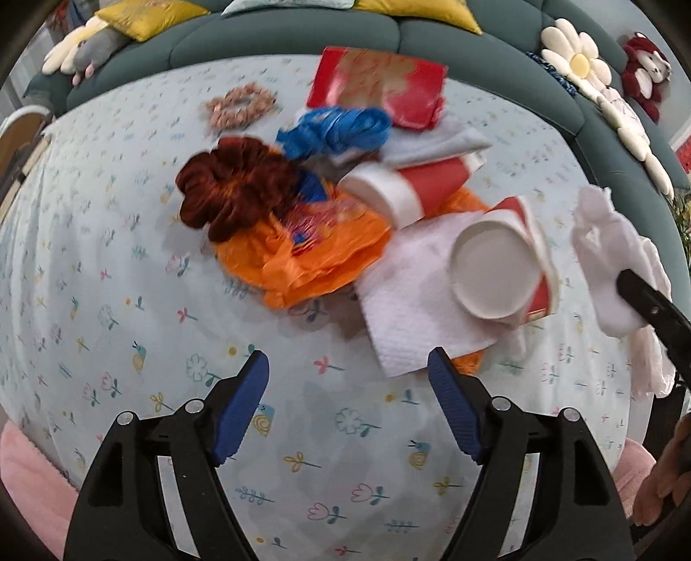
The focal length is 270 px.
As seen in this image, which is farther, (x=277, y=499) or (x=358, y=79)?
(x=358, y=79)

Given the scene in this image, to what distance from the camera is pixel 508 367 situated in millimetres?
159

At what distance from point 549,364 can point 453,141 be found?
18.5cm

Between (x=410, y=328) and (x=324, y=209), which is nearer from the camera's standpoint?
(x=410, y=328)

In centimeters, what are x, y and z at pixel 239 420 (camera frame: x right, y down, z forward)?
(-3.7, 4.9, 7.8)

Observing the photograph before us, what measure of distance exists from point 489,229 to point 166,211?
0.748 ft

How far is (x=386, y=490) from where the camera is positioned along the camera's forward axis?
0.414ft

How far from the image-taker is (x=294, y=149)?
0.510ft

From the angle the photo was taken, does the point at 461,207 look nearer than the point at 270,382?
No

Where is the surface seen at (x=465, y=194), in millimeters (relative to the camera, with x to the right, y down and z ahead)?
(86, -63, 173)

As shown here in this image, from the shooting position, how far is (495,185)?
218 mm

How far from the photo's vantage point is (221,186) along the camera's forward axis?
0.148 meters

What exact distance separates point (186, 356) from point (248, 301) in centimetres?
5.7

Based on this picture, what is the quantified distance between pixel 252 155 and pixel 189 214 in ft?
0.197

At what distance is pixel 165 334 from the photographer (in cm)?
14.6

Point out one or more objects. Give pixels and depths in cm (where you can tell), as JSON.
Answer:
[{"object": "orange plastic bag", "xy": [302, 255]}, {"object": "flat paper napkin", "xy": [415, 311], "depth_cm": 13.8}]

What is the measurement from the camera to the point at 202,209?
0.138m

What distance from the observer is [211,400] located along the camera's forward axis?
0.073 metres
